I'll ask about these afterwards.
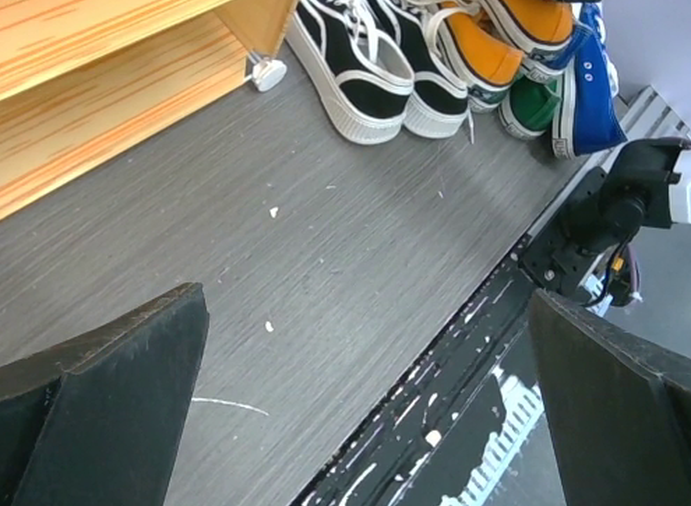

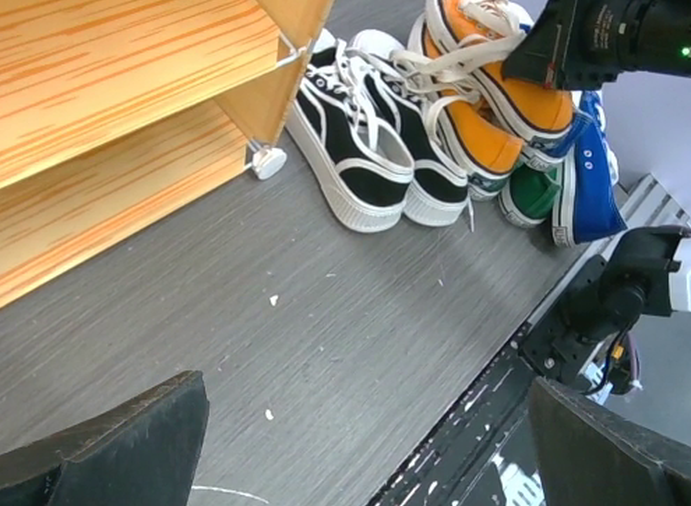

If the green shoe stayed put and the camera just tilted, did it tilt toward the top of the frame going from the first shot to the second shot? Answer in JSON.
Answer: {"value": "yes"}
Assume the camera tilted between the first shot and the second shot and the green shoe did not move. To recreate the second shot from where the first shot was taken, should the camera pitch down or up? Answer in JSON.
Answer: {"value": "up"}
